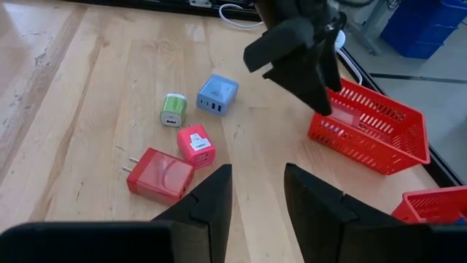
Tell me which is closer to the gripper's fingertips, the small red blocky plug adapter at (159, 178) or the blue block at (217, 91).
The small red blocky plug adapter
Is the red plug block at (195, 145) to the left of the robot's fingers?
Yes
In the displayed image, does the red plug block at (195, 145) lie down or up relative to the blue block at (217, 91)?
Down
